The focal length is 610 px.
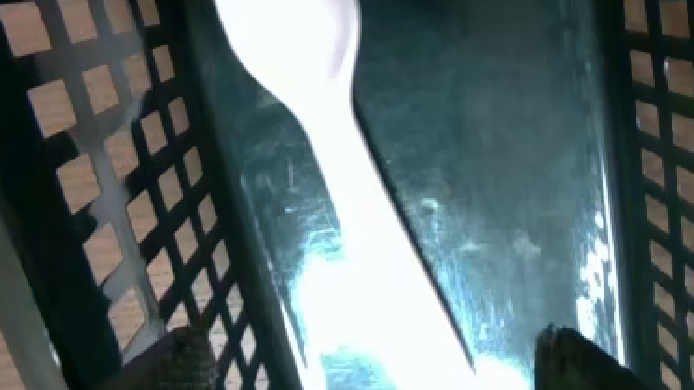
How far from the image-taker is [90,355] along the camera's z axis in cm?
9.6

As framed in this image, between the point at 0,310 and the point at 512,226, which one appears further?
the point at 512,226

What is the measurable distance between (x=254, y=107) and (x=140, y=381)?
0.092m

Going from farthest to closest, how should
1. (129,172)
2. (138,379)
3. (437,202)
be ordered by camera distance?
(437,202) → (129,172) → (138,379)

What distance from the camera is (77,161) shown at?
0.098m

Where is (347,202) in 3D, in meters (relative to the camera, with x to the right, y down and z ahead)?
(0.000, 0.002, 0.165)

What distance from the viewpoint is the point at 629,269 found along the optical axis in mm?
168

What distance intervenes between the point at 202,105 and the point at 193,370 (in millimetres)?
77

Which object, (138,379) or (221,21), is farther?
(221,21)

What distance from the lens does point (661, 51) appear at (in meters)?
0.123

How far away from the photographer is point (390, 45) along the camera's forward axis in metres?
0.151

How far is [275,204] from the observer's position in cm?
16.6

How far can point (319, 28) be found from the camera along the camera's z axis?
0.144 meters

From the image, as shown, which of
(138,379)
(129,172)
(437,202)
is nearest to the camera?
(138,379)

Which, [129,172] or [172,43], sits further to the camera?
[172,43]

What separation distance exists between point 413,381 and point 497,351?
26 millimetres

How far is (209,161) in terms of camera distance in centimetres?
15.0

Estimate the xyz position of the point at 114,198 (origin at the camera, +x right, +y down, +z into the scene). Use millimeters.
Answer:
(-40, 0, 107)

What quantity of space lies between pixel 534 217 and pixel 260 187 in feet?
0.246

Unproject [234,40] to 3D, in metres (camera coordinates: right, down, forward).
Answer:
(-0.028, -0.038, 0.146)

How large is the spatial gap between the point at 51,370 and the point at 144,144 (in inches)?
1.82

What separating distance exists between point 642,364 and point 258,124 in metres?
0.129

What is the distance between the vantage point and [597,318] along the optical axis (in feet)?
0.576
